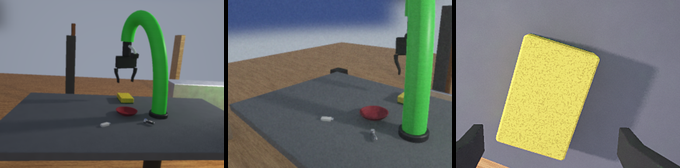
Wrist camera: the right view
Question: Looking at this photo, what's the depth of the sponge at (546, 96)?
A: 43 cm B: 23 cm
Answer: B

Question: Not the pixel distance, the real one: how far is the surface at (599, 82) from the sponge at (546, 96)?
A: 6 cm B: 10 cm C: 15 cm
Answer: A

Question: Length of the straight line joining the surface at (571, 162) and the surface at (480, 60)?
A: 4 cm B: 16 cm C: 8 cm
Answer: B

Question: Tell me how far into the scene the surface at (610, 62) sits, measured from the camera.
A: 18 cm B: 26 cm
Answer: B

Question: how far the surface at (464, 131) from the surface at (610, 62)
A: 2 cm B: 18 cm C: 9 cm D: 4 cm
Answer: B

